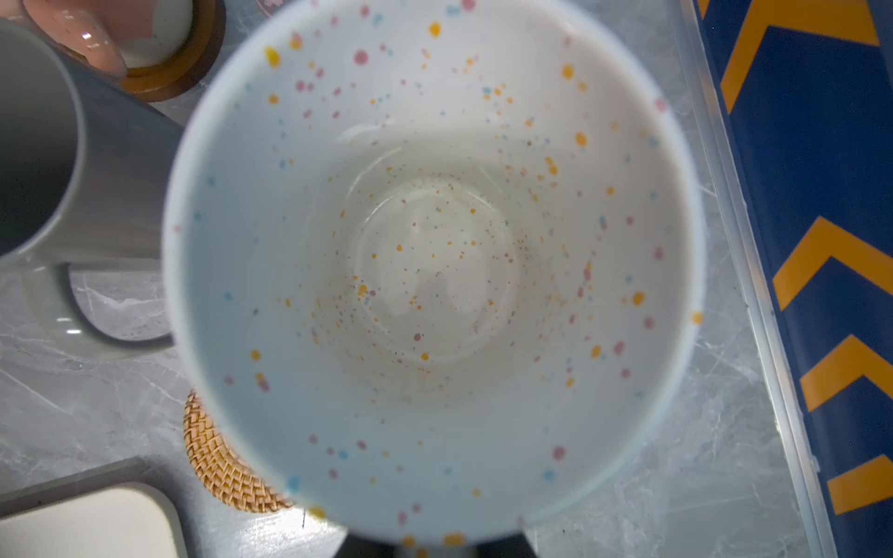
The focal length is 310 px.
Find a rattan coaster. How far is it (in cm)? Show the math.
Location: (230, 481)
Opposite edges: (183, 420), (262, 512)
Size in the image = sqrt((262 - 183)**2 + (512 - 420)**2) = 121 px
True size ~ 8.0 cm
Distance = focal length * true size / size in the image = 310 * 8.0 / 121 = 20.5 cm
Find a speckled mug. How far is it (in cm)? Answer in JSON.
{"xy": [435, 225], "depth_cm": 14.0}
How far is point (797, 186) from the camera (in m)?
0.239
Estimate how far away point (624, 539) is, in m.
0.220
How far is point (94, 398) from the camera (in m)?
0.218
